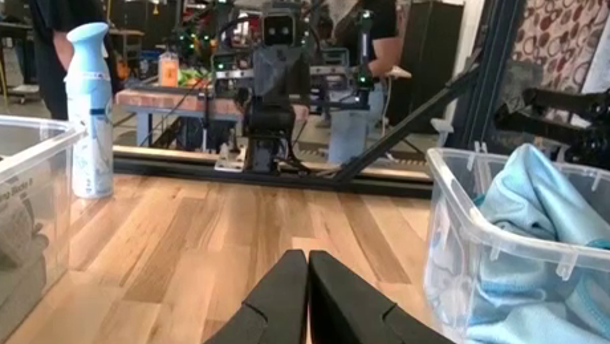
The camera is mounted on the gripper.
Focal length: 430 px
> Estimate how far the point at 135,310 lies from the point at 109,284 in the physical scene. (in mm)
Around 52 mm.
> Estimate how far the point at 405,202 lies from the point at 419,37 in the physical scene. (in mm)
Around 2825 mm.
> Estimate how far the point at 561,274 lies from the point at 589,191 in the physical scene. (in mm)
Around 244 mm.
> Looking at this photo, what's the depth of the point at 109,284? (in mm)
Around 405 mm.
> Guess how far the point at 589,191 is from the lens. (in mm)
Around 459 mm.
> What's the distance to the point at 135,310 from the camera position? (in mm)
Around 375 mm.
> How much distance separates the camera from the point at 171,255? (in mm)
Around 479 mm.
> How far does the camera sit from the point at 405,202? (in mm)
Around 760 mm.
